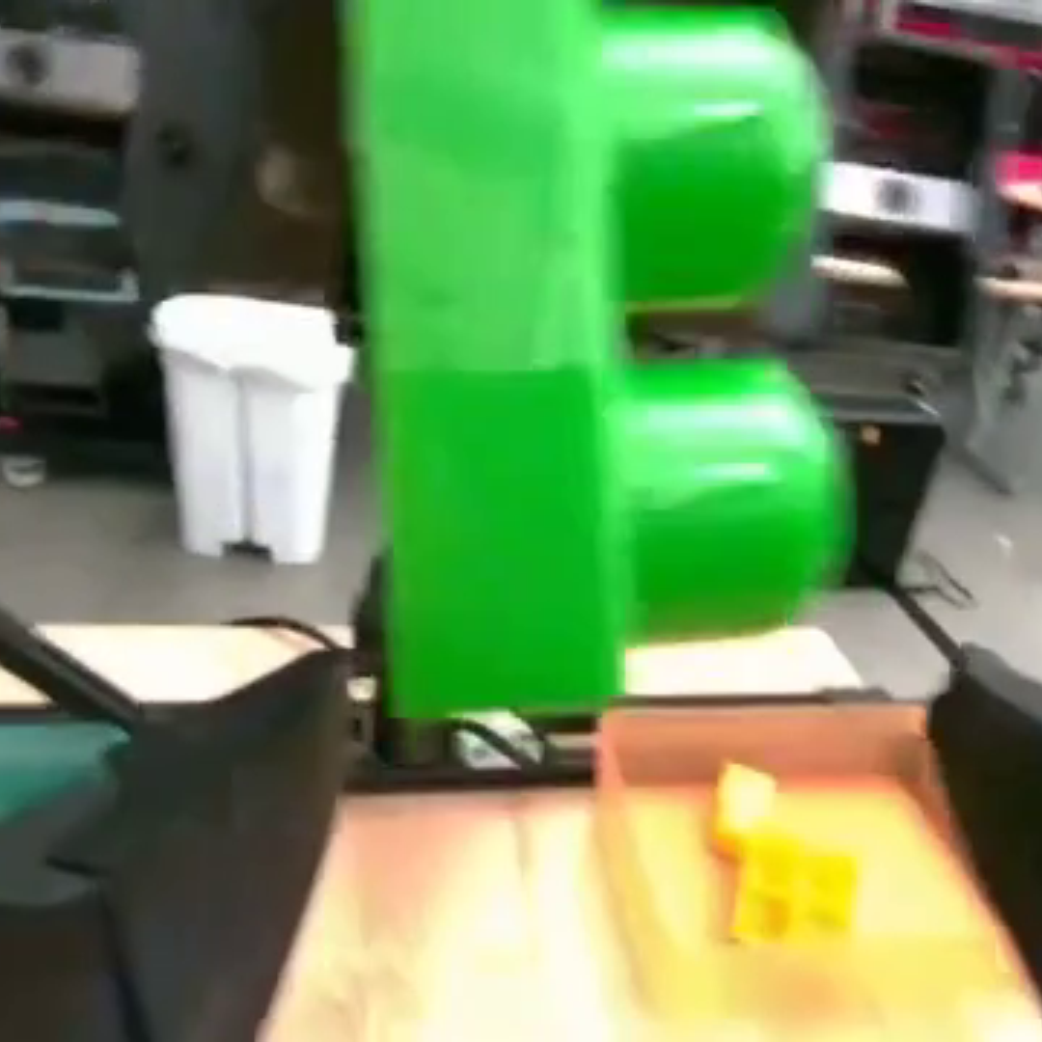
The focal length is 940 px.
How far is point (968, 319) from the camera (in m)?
0.172
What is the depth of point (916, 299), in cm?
18.1
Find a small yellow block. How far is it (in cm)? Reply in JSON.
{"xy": [745, 785], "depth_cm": 61.2}
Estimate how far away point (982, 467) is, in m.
3.606
